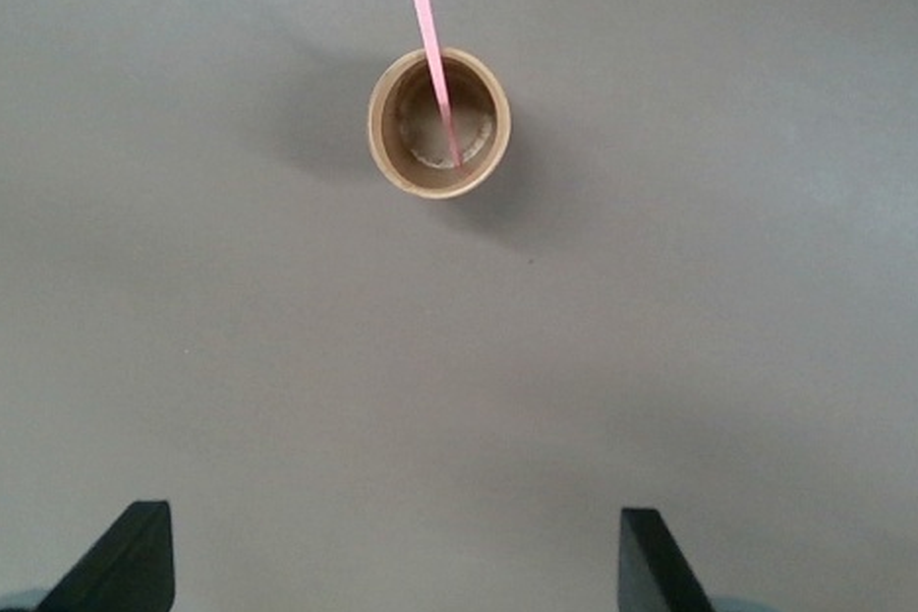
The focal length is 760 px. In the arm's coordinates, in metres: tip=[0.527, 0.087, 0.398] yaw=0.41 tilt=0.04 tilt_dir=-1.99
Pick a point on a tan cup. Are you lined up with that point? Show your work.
Tan cup: at (423, 140)
Spot straight below the gripper: (448, 250)
Offset right in the image ≈ -0.017 m
Offset up in the image ≈ 0.081 m
Image right, in the arm's axes = (cos(yaw), sin(yaw)) = (cos(0.41), sin(0.41)) = (0.917, 0.399)
Image up, in the arm's axes = (-sin(yaw), cos(yaw)) = (-0.399, 0.917)
Move = offset right × image right + offset up × image up = -0.017 × (0.917, 0.399) + 0.081 × (-0.399, 0.917) = (-0.048, 0.067) m
Goal = tip + move = (0.527, 0.087) + (-0.048, 0.067) = (0.479, 0.154) m
Distance to move = √((-0.048)² + 0.067²) = 0.082 m
Lined up (within 0.02 m)? 0.082 ≥ 0.02, so no
